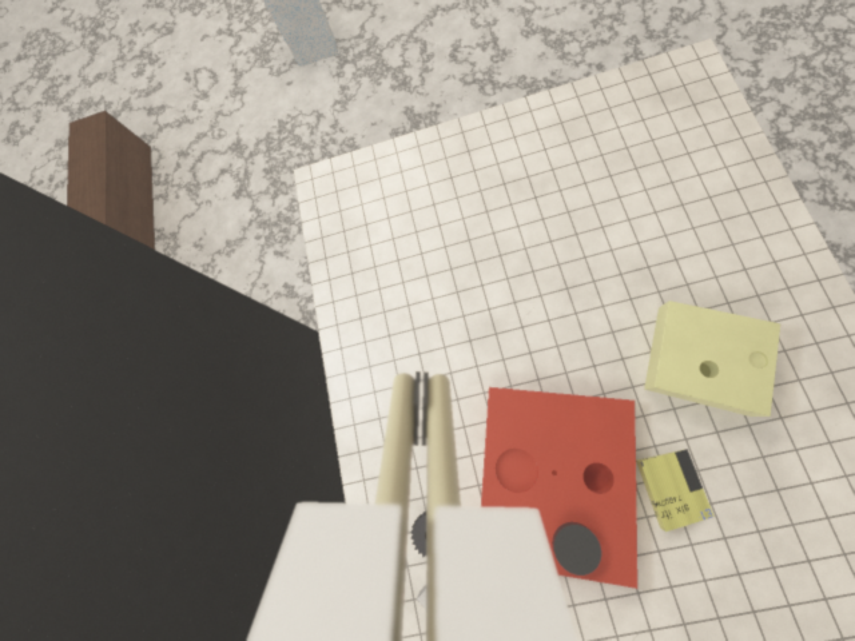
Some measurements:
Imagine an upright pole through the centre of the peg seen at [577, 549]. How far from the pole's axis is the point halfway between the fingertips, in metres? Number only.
0.148
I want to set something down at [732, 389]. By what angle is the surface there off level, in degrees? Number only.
0
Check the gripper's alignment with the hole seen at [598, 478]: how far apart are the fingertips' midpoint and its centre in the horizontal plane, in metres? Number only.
0.129
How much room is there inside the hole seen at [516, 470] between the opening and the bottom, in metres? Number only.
0.005
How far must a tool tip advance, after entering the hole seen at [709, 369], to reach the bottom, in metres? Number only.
0.015
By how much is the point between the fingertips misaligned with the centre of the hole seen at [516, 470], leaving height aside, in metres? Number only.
0.068
